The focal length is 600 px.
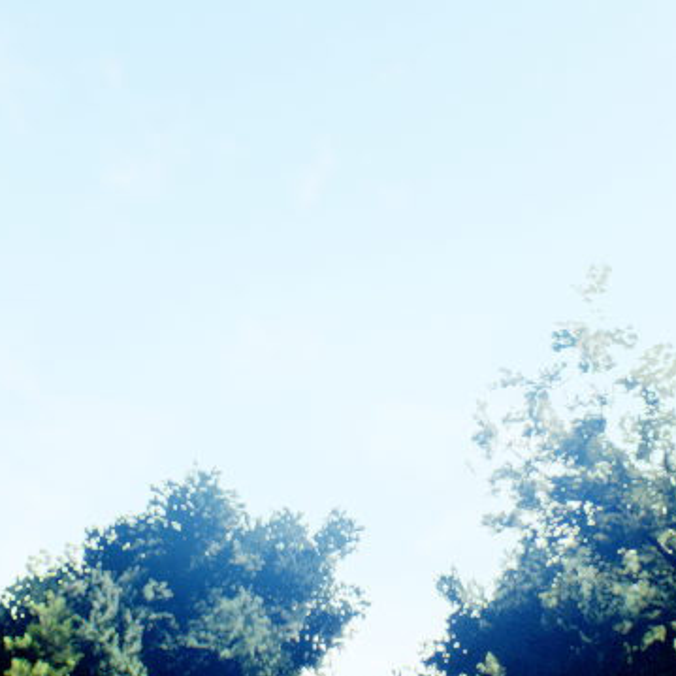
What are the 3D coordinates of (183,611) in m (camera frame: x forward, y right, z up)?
(45.18, -11.41, -20.75)

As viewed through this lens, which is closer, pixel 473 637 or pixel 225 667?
pixel 225 667

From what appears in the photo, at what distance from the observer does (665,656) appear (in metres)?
60.8

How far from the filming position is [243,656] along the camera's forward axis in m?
37.9

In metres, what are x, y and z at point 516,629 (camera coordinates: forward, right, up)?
(68.07, 21.16, -34.52)

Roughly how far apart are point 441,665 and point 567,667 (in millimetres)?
18843

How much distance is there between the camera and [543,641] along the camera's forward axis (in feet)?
213

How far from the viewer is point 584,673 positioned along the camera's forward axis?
6058 cm

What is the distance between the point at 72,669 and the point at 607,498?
30.9 meters

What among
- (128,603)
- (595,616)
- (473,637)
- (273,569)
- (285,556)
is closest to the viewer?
(128,603)

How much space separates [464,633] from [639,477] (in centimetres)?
5628

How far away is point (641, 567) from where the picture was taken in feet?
99.3

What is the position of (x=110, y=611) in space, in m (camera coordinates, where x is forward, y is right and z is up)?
(40.28, -14.98, -18.38)

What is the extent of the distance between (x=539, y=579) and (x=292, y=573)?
38.2 m

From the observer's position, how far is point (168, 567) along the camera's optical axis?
45816 mm

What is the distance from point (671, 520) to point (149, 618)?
35.4 metres

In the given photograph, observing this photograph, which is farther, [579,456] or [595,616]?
[595,616]

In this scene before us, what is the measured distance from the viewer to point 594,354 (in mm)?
22342

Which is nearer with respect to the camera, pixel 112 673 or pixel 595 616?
pixel 112 673

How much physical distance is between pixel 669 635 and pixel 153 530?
172 ft

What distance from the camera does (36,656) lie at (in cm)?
3382

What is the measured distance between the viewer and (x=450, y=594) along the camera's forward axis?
250ft

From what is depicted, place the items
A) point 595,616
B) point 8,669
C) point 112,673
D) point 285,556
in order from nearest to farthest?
point 8,669 < point 112,673 < point 285,556 < point 595,616
